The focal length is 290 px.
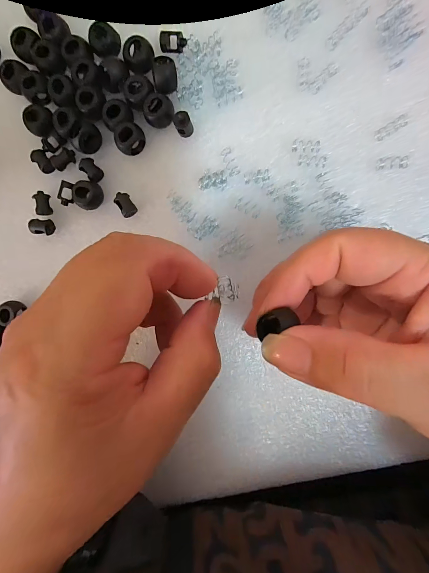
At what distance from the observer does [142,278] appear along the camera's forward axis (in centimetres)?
8.6

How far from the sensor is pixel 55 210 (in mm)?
191

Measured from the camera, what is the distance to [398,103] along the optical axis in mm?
156

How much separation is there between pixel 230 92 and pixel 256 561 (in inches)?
10.08

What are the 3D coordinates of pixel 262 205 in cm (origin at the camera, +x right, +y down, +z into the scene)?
(2.9, -4.8, 17.1)

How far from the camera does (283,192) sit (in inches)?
6.65

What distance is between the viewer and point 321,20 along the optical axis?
0.159 metres

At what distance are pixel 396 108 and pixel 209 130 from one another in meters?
0.104

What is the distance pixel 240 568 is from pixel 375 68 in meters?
0.272

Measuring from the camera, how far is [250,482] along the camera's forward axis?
0.186 metres

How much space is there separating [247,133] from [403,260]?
0.117m

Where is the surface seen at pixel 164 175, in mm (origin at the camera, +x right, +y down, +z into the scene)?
(-32, -70, 181)

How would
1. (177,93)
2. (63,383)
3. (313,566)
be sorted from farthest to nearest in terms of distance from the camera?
(177,93) > (313,566) > (63,383)

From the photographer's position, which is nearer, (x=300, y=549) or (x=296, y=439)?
(x=300, y=549)

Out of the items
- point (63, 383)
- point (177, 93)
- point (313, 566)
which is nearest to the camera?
point (63, 383)

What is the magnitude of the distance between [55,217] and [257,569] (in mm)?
231

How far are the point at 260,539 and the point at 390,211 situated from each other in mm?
195

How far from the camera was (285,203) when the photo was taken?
0.169m

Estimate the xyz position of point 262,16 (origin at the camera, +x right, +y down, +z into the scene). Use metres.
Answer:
(0.027, -0.153, 0.163)

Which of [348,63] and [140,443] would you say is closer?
[140,443]

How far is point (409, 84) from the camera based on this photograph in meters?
0.155

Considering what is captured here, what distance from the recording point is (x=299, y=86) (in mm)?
163
